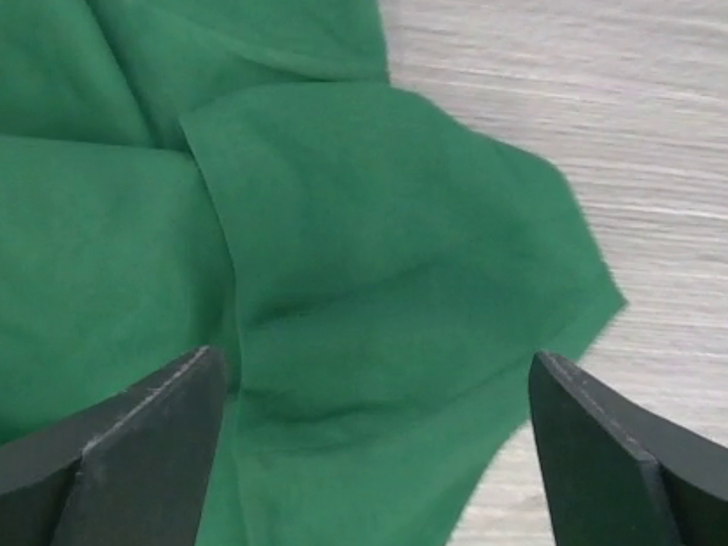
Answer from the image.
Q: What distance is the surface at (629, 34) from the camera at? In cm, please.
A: 31.3 cm
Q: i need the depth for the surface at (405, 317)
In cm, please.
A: 26.3 cm
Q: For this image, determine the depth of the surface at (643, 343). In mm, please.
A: 308 mm
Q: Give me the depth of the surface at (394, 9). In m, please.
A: 0.303 m
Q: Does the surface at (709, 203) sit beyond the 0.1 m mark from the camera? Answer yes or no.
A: yes
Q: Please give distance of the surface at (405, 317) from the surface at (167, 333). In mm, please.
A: 91 mm
